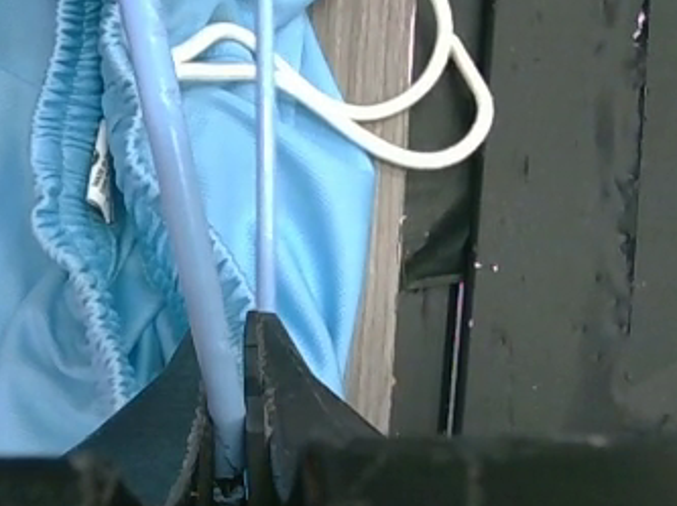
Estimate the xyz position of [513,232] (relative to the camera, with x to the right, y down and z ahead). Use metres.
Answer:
(0.067, -0.008, 0.317)

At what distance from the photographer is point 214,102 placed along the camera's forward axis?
0.916ft

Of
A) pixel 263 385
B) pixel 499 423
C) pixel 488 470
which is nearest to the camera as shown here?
pixel 488 470

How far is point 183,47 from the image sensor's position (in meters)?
0.266

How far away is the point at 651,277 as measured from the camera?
0.315 meters

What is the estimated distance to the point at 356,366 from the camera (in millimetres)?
314

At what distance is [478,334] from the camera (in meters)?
0.315

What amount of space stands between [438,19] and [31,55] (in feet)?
0.518

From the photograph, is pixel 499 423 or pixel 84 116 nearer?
pixel 84 116

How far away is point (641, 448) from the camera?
0.123 ft

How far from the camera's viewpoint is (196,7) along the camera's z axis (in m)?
0.278

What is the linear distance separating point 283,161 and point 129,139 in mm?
80

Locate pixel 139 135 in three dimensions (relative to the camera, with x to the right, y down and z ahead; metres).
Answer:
(-0.058, -0.034, 0.227)

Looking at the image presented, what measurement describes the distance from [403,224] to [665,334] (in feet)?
0.348

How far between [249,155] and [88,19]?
75 mm

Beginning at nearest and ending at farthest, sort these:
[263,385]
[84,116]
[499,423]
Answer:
[263,385] < [84,116] < [499,423]

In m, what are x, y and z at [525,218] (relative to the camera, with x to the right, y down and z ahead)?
(0.072, -0.014, 0.317)

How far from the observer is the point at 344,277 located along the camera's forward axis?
304 millimetres

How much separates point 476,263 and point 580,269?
39mm

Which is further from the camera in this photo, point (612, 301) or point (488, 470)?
point (612, 301)

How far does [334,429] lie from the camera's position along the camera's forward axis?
3.56 inches

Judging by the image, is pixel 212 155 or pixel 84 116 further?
pixel 212 155

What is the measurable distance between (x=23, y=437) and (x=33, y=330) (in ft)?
0.117
